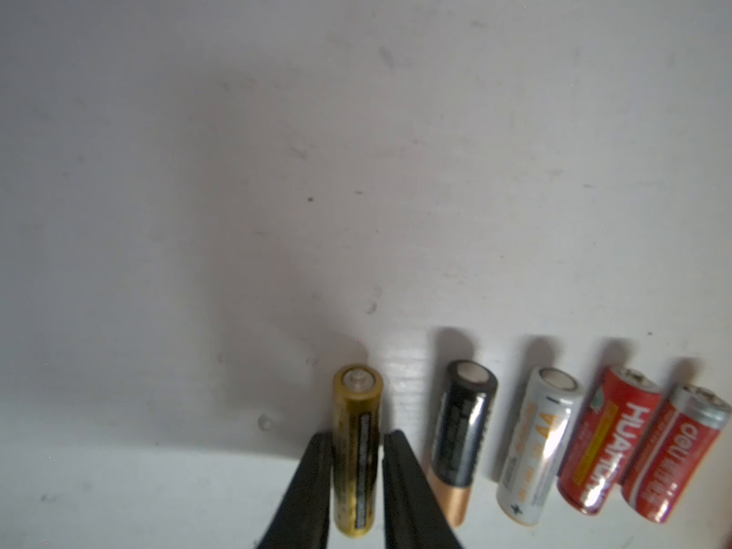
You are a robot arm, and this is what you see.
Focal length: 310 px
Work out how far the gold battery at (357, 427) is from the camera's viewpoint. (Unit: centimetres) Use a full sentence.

The gold battery at (357, 427) is at a depth of 8.0 cm.

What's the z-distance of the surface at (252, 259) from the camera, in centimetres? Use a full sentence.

The z-distance from the camera to the surface at (252, 259) is 7.4 cm.

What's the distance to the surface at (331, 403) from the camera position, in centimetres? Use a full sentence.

The range from the camera to the surface at (331, 403) is 9.1 cm.

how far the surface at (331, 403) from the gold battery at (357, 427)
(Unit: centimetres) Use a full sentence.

The distance of the surface at (331, 403) from the gold battery at (357, 427) is about 1.4 cm.

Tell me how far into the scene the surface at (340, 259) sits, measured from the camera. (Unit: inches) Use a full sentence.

Measured from the camera, the surface at (340, 259) is 3.1 in away.

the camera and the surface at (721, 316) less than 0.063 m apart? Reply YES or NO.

NO

